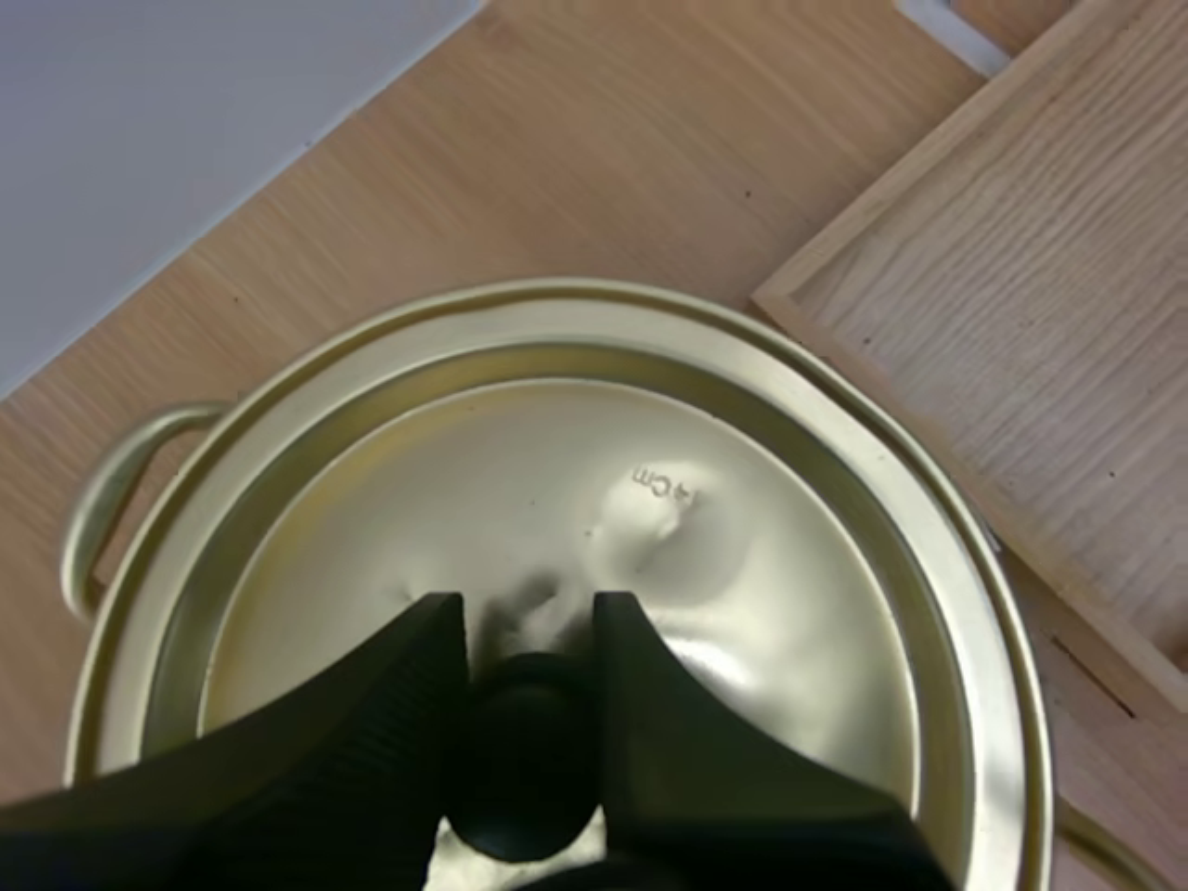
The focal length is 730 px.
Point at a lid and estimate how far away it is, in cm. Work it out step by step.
Location: (529, 446)
Edge pixels: (157, 507), (1012, 612)
Span in pixels = √((1012 − 157)² + (612 − 507)²) = 861 px
Physical span ≈ 16.4 cm
Distance = focal length × physical span / span in pixels = 730 × 16.4 / 861 = 13.9 cm
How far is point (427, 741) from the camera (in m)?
0.106
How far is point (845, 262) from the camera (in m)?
0.223
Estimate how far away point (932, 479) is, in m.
0.140
